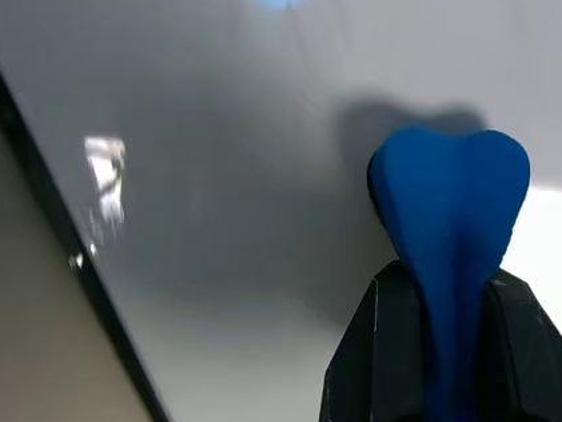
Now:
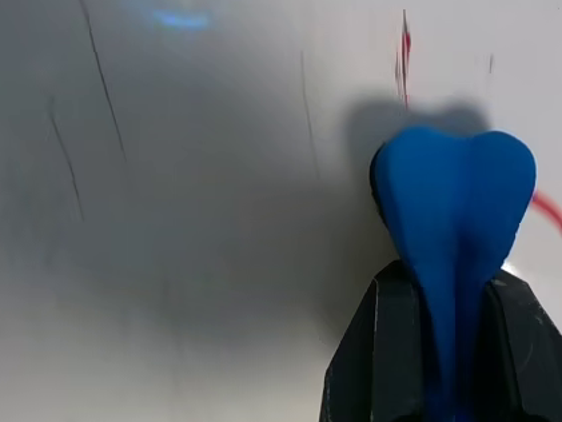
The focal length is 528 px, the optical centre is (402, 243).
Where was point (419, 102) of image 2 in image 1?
moved
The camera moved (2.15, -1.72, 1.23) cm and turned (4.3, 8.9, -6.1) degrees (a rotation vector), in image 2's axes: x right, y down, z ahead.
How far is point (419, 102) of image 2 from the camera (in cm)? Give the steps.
In image 1: it moved, so can't triangulate
Depth: about 11.8 cm
